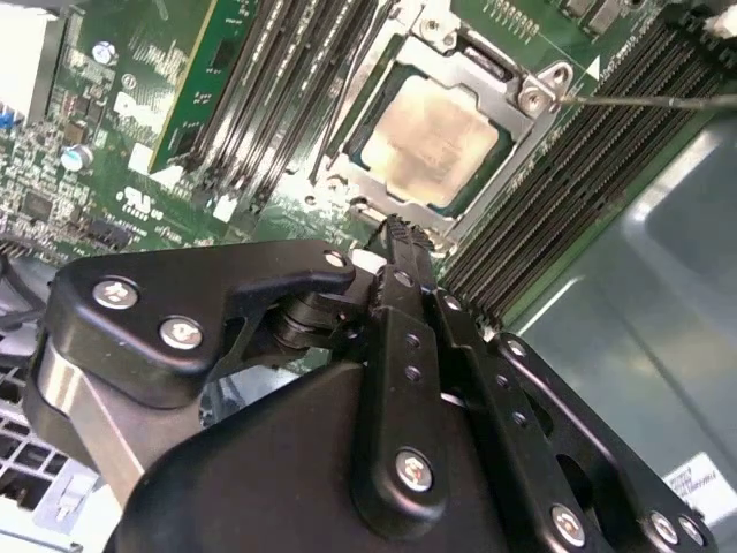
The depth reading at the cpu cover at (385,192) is 7.4 inches.
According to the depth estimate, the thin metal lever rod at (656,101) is 6.7 inches from the camera.
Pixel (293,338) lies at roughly 4.3 inches from the camera.
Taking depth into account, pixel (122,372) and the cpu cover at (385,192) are 5.5 inches apart.
